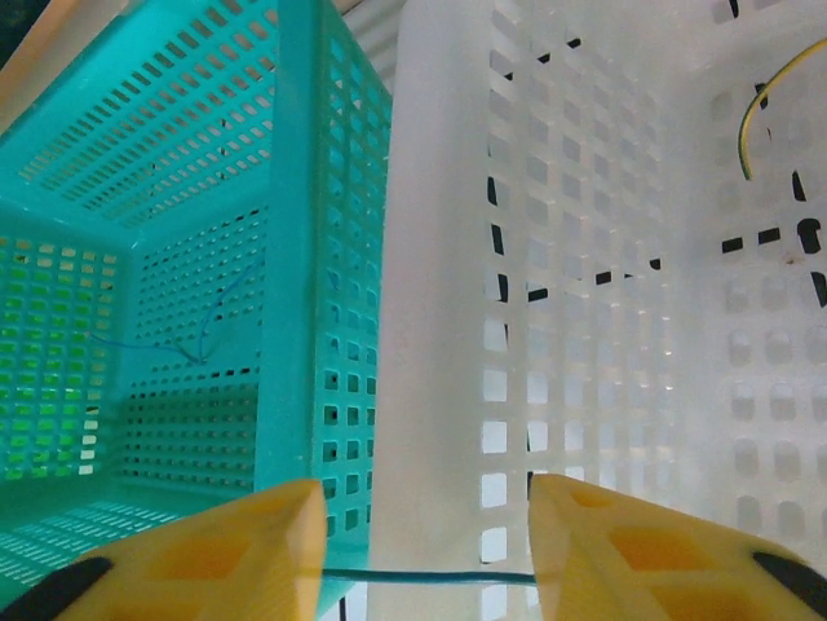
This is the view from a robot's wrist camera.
> If the white basket seen at <667, 384> stays put, does the teal basket seen at <194, 180> need a nudge closer to the camera or farther from the camera to meet it?
Options: farther | closer
closer
> Which horizontal side of the robot's hand does the teal basket seen at <194, 180> occupy in the photo?
Options: left | right
left
> Going by the photo, to move the white basket seen at <667, 384> to where the teal basket seen at <194, 180> is, would you go right or left?
Options: right | left
left
> Considering only the image's vertical axis, to reach the teal basket seen at <194, 180>, which way does the white basket seen at <667, 384> need to move?
Options: down | up
up
